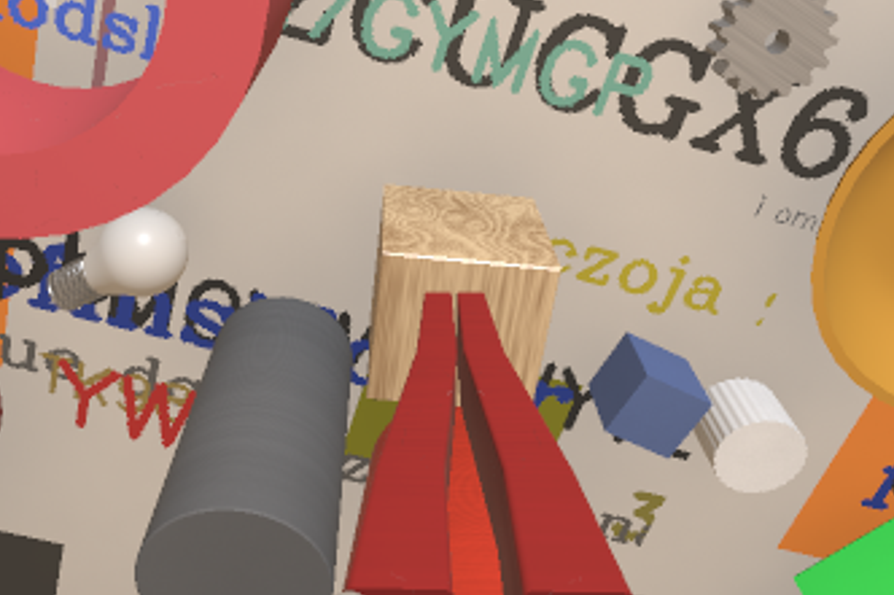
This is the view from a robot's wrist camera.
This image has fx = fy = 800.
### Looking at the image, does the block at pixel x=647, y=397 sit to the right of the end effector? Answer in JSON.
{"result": true}

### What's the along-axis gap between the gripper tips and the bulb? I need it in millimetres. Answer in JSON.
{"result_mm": 21}

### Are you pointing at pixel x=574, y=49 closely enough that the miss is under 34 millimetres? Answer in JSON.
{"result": false}

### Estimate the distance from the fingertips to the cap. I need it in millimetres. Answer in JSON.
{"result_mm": 102}

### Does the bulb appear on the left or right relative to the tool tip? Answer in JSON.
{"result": "left"}

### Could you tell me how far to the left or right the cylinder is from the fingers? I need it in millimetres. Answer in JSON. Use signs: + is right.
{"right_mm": -40}

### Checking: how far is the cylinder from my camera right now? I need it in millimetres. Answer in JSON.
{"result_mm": 164}

